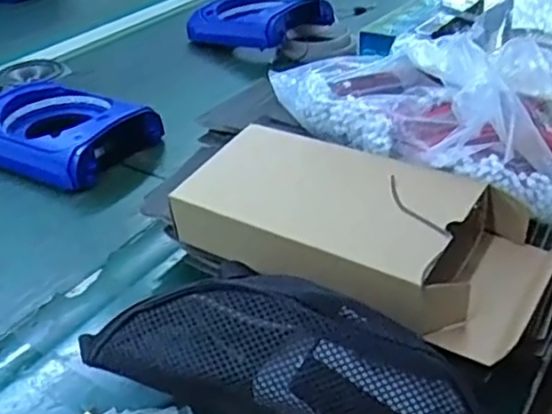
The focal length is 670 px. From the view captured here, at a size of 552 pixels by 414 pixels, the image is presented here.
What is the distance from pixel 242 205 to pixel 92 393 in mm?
186

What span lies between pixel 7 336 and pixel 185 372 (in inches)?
8.12

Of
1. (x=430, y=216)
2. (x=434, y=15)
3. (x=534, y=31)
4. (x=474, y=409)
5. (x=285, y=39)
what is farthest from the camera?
(x=285, y=39)

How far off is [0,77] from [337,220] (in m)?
0.65

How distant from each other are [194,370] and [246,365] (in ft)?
0.12

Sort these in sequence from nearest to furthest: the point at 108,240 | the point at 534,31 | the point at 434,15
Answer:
the point at 108,240 < the point at 534,31 < the point at 434,15

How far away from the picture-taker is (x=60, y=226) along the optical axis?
0.73 m

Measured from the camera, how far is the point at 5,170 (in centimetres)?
82.6

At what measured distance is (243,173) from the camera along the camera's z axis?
1.892 ft

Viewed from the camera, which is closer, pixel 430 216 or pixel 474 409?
pixel 474 409

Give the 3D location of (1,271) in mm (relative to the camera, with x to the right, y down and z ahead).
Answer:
(-283, 66, 682)

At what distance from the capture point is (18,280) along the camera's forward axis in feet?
2.15

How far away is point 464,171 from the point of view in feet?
1.78

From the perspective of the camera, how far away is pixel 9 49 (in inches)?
43.46

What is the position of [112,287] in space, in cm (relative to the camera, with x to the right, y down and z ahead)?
(-15.1, 7.4, 61.3)

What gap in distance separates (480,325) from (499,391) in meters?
0.05

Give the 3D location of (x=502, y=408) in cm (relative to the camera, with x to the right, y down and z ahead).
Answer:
(16.1, 14.3, 48.5)

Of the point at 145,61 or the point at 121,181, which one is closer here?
the point at 121,181

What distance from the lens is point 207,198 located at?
1.822 ft

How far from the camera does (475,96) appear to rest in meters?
0.52

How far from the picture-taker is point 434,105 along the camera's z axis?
575mm

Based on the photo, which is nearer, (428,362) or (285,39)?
(428,362)

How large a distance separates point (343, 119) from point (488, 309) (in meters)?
0.21
